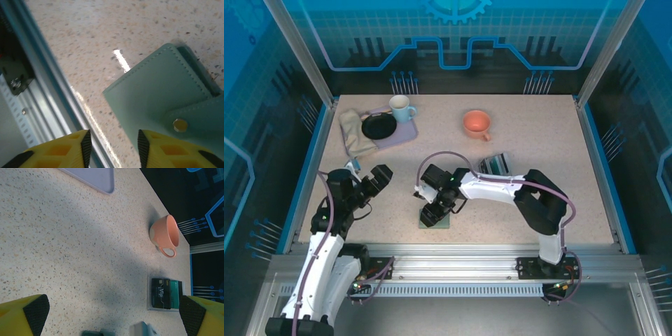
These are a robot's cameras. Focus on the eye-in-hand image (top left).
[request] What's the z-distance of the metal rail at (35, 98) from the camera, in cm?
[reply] The depth is 21.1 centimetres.
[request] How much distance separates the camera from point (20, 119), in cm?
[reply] The camera is 24.9 centimetres from point (20, 119).
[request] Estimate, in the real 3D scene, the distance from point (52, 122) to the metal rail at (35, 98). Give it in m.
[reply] Roughly 0.048 metres.
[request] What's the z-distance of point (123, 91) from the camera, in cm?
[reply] Roughly 11.8 centimetres.
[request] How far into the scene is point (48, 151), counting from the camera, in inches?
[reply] Roughly 2.6 inches from the viewpoint.
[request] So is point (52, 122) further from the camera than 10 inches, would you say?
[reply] nope
